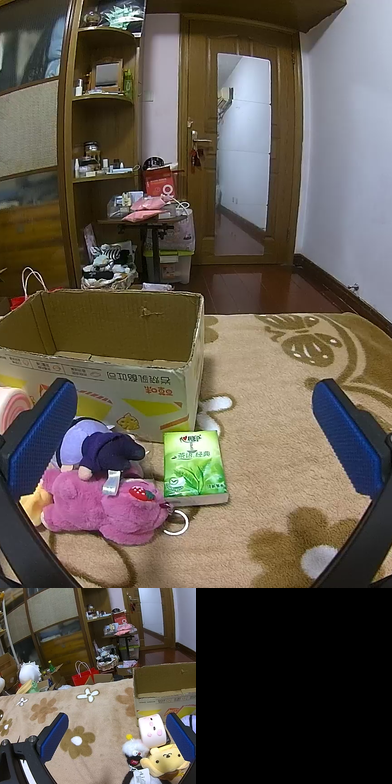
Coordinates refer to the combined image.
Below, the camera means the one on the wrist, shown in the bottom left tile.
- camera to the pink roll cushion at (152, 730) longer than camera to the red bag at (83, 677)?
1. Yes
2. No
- 2
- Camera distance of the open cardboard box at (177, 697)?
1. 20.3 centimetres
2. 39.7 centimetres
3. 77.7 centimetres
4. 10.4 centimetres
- 1
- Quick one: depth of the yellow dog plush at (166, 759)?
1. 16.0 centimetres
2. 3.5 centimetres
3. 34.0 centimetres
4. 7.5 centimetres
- 1
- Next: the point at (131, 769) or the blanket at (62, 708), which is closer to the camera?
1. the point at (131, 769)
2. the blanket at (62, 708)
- 1
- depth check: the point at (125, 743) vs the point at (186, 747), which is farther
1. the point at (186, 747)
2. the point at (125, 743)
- 2
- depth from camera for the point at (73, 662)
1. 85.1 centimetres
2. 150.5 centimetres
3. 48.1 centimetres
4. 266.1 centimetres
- 2
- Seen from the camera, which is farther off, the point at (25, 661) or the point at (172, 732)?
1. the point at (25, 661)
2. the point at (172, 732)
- 1
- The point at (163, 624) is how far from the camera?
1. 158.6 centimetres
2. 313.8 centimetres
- 1
